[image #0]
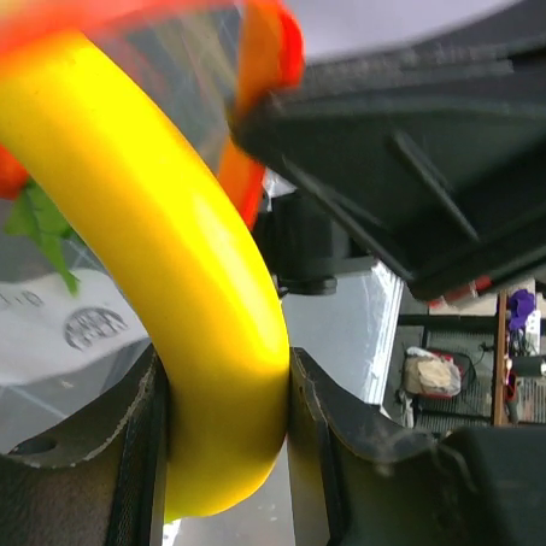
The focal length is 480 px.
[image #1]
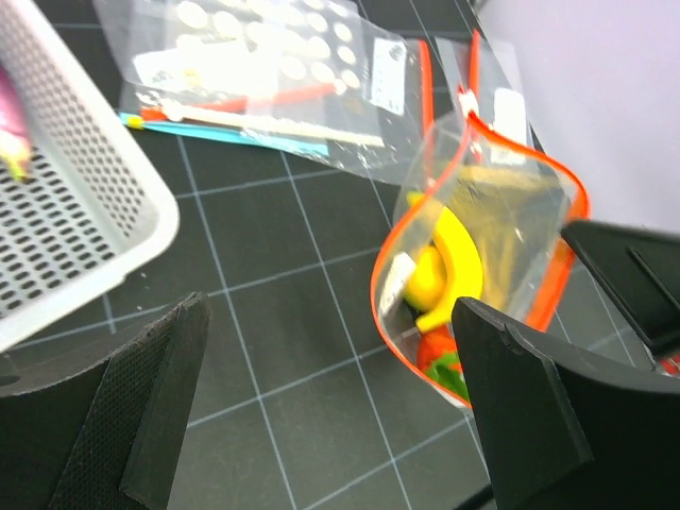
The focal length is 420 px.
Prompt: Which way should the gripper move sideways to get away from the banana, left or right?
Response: left

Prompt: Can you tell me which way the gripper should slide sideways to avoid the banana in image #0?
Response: right

